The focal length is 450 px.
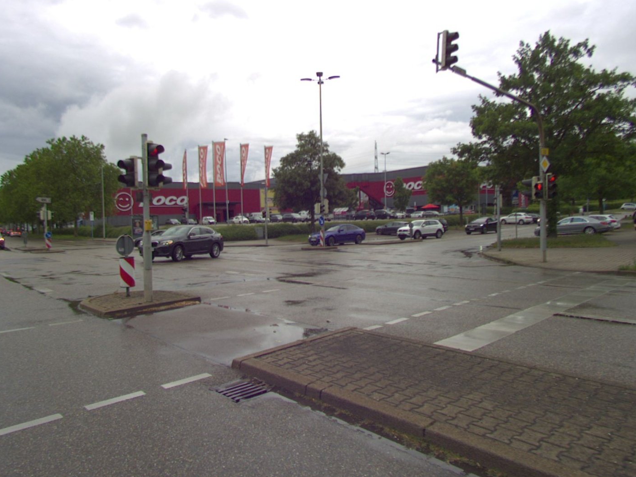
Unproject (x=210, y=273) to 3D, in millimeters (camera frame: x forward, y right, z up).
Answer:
(14076, -3392, -1065)

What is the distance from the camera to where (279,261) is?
18964 mm

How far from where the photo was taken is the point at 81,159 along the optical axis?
196 feet

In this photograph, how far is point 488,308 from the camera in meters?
7.78

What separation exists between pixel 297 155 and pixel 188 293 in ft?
103

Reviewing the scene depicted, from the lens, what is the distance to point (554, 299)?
8526 mm

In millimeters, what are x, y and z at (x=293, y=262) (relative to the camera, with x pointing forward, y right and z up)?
(18265, -1016, -935)

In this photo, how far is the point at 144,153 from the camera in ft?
28.0

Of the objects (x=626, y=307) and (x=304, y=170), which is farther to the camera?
(x=304, y=170)

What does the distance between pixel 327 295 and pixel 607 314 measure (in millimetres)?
4626

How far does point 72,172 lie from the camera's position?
59512 mm

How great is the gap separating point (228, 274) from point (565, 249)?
15.0 meters

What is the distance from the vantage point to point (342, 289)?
10.2 meters

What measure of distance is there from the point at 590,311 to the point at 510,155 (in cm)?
2097

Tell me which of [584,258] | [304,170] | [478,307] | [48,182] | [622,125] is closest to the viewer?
[478,307]

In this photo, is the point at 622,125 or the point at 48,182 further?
the point at 48,182

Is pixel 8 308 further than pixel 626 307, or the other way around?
pixel 8 308

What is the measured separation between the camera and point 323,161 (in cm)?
3944

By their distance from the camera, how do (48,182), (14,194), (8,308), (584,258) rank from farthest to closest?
1. (14,194)
2. (48,182)
3. (584,258)
4. (8,308)

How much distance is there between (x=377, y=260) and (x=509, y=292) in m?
9.46

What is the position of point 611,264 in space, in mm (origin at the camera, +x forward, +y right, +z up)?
(14151, 8732, -753)

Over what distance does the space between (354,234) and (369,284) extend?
70.8 feet

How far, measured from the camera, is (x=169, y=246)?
19.7 meters
